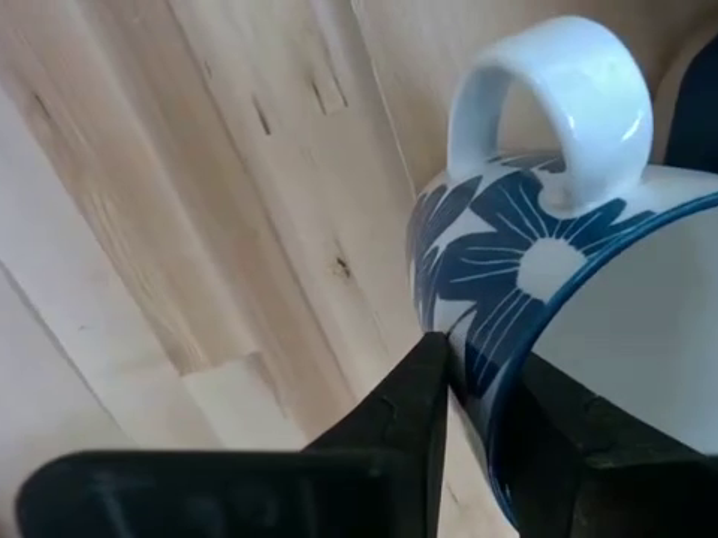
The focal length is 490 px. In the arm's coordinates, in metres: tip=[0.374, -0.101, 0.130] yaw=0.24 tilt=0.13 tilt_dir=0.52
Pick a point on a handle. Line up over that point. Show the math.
Handle: at (552, 103)
Where the gripper would land: (470, 354)
Gap right in the image ~ 0.011 m
Gap up in the image ~ 0.053 m
Image right, in the arm's axes = (cos(yaw), sin(yaw)) = (cos(0.24), sin(0.24)) = (0.971, 0.238)
Image up, in the arm's axes = (-sin(yaw), cos(yaw)) = (-0.238, 0.971)
Move = gap right * image right + gap up * image up = 0.011 * (0.971, 0.238) + 0.053 * (-0.238, 0.971) = (-0.002, 0.054) m
Goal = tip + move = (0.374, -0.101) + (-0.002, 0.054) = (0.372, -0.047) m
Length of the move = sqrt((-0.002)**2 + 0.054**2) = 0.054 m
Lined up before moving (within 0.02 m)? 0.054 >= 0.02, so no
